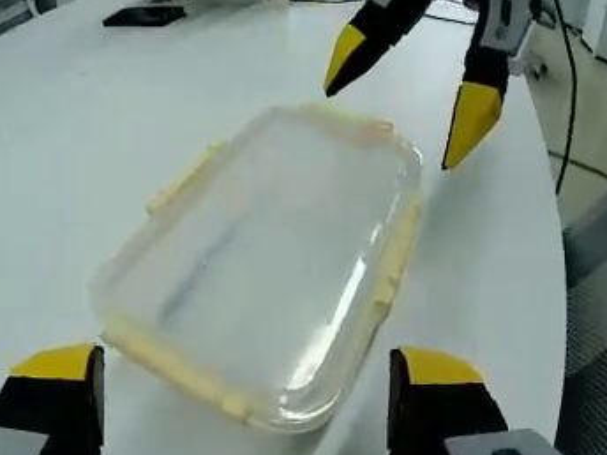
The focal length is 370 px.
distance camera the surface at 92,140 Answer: about 315 millimetres
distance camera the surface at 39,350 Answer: about 174 millimetres
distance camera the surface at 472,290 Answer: about 227 millimetres
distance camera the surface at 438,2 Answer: about 750 millimetres
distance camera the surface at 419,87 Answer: about 414 millimetres
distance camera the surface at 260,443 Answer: about 160 millimetres
